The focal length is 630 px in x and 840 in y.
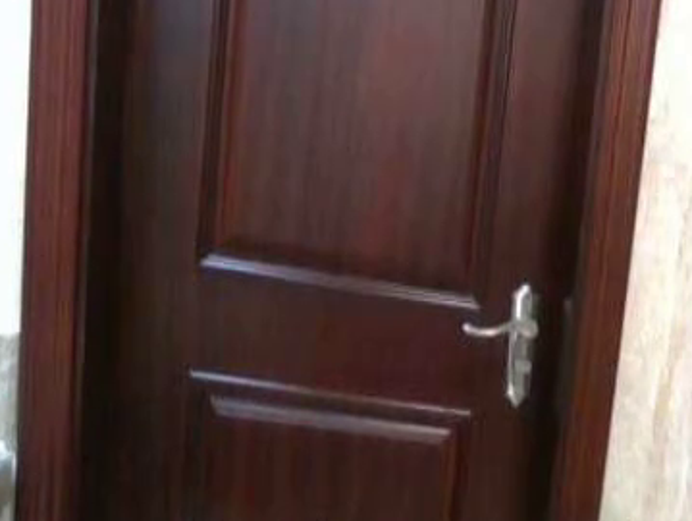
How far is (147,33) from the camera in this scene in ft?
3.315

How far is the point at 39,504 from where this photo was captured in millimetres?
911

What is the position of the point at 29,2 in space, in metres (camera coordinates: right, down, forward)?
(-0.404, -0.249, 0.922)

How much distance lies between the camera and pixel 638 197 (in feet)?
2.890

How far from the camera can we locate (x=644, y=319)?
88.2cm

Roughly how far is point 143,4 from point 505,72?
1.802 feet

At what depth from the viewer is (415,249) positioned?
99.7 centimetres

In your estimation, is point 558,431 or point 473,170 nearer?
point 558,431

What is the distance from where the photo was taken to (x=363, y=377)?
1.002 meters

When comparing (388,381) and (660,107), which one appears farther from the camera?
(388,381)

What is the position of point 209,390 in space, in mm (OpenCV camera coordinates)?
(-207, 155, 1013)

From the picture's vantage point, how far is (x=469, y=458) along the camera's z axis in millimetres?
995

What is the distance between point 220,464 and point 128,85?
0.448 metres

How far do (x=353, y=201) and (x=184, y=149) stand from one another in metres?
0.260

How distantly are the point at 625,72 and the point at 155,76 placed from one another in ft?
2.276

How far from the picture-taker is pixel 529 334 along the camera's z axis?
0.969 m

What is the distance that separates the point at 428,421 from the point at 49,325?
0.550m

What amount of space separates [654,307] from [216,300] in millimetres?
672

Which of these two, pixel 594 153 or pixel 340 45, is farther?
pixel 340 45

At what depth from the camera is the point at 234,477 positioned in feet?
3.329

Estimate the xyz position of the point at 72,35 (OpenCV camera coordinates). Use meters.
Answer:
(-0.345, -0.214, 0.900)
